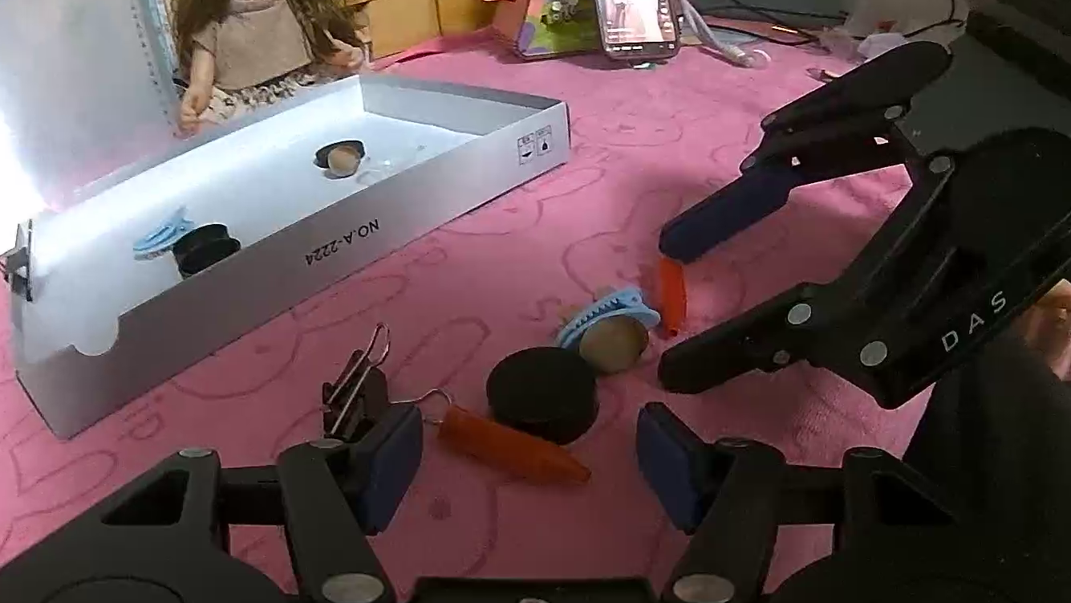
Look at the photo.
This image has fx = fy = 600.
If the arm must stay on the far side of the black round disc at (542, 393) from the doll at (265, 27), which side of the black round disc should it be on, right or left?
(A) right (B) left
Answer: A
Taking min over x of the image's centre point and the doll, which would be picked, the centre or the object?
(A) the centre (B) the object
Answer: B
When painting this scene from back to front, would the blue clip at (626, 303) be painted before the doll?
(A) yes (B) no
Answer: B
Suppose one were moved onto the camera's line of sight to the other, both keeping their distances. Which of the doll or the black round disc would do the blocking?
(A) the doll (B) the black round disc
Answer: B
